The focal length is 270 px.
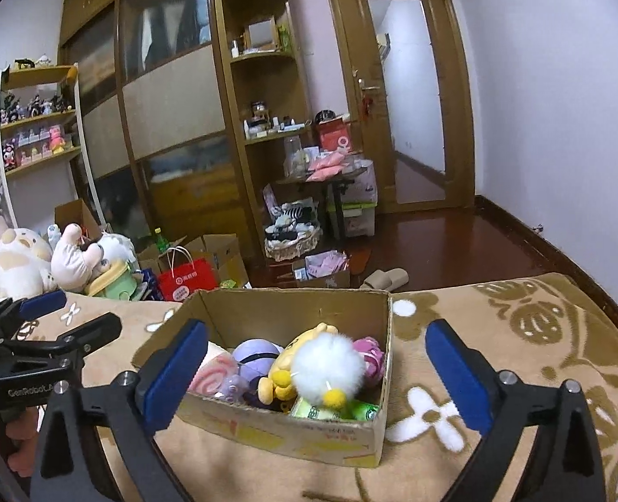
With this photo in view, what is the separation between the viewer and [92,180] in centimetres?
130.3

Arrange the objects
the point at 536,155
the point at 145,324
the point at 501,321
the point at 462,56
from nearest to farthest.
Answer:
the point at 501,321 → the point at 145,324 → the point at 536,155 → the point at 462,56

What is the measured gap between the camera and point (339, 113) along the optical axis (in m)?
1.62

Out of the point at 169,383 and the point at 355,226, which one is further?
the point at 355,226

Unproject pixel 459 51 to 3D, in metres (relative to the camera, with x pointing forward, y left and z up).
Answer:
(1.291, -1.075, 1.432)

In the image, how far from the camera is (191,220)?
59.31 inches

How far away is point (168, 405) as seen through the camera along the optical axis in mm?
69

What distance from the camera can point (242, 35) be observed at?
1.10m

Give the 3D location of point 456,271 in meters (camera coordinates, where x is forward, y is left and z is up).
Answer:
(1.206, -0.740, -0.105)

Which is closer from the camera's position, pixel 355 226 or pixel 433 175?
pixel 355 226

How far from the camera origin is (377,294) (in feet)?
0.85

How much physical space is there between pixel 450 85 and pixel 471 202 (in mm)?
923

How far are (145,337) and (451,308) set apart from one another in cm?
52.5

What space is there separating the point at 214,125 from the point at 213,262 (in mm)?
677

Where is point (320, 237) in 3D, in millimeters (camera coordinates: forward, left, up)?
(1453, -63, 72)

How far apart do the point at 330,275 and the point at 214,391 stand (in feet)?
3.06

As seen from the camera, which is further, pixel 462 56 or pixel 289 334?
pixel 462 56

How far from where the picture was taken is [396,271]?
1.16 m

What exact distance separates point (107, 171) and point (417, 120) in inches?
85.08

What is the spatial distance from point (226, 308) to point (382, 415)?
0.24m

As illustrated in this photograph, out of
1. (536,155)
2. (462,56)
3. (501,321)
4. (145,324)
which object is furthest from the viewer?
(462,56)

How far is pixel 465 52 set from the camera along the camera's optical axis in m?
1.28

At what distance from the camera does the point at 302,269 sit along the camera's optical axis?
1211 millimetres
